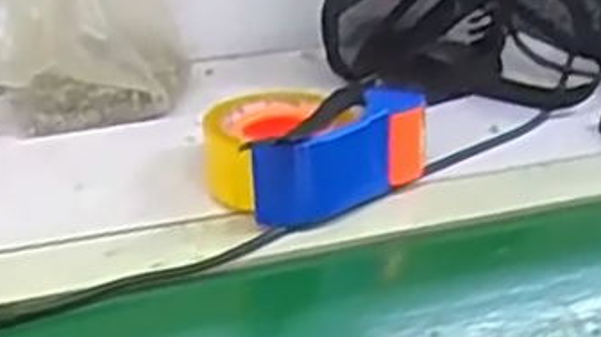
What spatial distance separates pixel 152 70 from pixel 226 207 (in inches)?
6.24

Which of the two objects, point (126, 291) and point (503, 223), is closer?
point (126, 291)

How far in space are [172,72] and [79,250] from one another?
21.9cm

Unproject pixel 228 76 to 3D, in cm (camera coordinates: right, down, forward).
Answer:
(-6.1, -7.8, 95.9)

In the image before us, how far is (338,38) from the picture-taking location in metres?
0.946

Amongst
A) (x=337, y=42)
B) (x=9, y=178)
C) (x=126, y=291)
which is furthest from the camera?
(x=337, y=42)

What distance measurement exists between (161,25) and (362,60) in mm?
184

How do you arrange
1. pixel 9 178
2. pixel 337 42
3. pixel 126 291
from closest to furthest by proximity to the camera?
pixel 126 291 < pixel 9 178 < pixel 337 42

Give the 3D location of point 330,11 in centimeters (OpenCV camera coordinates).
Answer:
(2.5, -13.0, 93.1)

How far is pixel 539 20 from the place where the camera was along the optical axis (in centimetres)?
100.0

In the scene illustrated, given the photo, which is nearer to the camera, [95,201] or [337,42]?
[95,201]

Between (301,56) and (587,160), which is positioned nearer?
(587,160)

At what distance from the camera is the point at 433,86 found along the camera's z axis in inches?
37.57

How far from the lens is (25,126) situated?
887 mm

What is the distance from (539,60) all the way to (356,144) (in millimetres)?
287

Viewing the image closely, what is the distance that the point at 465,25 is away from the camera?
1035mm

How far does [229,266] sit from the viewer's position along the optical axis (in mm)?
749

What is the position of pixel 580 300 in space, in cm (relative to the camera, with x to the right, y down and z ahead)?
(18.4, 8.7, 72.8)

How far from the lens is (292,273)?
82.3 centimetres

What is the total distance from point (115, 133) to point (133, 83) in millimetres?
41

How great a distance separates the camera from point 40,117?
87.3cm

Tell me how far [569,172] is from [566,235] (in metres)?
0.051

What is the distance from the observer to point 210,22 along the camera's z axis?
6.701ft
